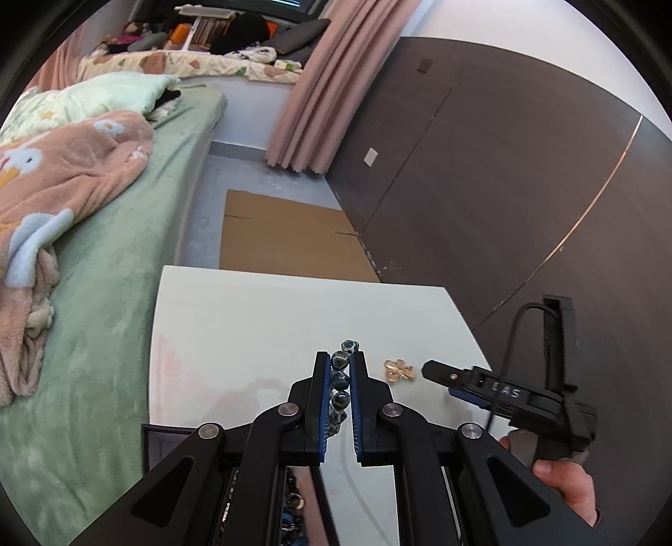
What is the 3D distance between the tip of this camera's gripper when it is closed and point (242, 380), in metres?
0.116

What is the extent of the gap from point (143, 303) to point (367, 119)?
1.554 m

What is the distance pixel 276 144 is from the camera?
132.3 centimetres

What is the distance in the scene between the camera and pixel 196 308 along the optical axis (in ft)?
0.733

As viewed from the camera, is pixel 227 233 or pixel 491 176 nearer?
pixel 491 176

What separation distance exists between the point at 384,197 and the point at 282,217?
499 mm

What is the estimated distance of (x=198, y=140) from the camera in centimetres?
51.3

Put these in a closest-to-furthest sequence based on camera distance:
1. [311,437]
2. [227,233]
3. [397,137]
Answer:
[311,437] → [227,233] → [397,137]

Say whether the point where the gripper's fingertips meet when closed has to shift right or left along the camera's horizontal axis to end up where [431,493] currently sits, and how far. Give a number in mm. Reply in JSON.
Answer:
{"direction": "right", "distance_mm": 21}

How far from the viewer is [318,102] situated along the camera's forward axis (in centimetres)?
118.9

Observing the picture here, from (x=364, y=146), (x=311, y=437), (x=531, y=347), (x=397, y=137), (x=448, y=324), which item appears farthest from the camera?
(x=364, y=146)

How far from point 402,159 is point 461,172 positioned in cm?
35.0

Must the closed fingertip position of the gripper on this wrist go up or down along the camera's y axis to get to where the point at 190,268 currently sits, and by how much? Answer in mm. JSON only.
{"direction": "up", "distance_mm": 60}

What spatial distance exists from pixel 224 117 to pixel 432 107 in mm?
1172

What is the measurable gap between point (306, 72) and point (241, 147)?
63.8 centimetres

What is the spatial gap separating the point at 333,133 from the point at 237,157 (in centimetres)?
63.8

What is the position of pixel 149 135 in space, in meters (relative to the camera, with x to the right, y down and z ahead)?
(-0.413, -0.342, 0.374)

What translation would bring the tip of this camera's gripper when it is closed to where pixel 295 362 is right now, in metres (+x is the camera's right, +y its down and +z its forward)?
(-0.040, 0.032, 0.106)

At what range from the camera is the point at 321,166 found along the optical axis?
5.140ft

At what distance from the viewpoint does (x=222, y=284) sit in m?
0.256

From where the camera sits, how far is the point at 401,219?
3.491 feet

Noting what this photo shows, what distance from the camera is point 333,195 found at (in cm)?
159.2

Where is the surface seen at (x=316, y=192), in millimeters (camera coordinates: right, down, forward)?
(-136, -610, 1513)

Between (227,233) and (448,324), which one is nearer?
(448,324)

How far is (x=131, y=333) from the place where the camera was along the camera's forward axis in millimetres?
179

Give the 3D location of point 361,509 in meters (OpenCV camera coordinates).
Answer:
(0.020, 0.184, 0.160)

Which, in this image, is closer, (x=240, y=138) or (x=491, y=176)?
(x=491, y=176)
